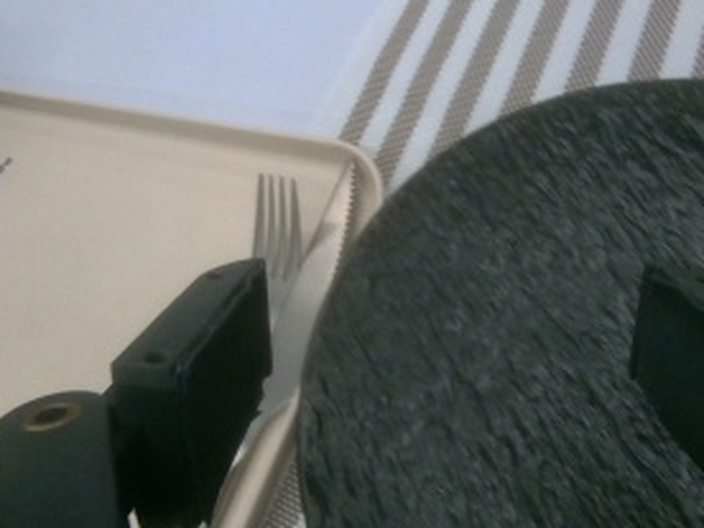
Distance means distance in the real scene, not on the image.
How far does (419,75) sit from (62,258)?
0.19 metres

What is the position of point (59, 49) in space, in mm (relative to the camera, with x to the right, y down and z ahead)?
(-188, -139, 371)

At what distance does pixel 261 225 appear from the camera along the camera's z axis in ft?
0.80

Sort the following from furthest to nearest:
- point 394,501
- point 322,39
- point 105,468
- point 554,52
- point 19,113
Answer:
point 19,113
point 322,39
point 554,52
point 394,501
point 105,468

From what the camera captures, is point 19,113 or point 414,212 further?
point 19,113

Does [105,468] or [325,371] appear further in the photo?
[325,371]

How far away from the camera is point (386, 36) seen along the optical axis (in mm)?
268

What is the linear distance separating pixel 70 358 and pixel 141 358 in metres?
0.21

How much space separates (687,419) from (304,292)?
15.2cm

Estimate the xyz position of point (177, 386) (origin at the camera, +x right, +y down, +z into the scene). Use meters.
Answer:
(-0.021, 0.015, 0.069)

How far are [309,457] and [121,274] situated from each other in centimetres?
14.2

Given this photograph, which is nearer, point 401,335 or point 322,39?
point 401,335

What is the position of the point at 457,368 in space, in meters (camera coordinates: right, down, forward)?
(0.034, 0.033, 0.174)

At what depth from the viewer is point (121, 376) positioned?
70 mm

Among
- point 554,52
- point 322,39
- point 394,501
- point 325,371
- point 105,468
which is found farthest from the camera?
point 322,39

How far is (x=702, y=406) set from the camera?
0.08 m

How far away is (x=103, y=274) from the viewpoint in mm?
268

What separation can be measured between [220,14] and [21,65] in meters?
0.15

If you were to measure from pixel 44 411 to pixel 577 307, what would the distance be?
0.15 metres

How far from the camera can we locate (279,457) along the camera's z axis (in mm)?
196

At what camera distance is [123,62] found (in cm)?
33.9

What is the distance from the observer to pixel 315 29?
28.9cm

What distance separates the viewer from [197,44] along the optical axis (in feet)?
1.05
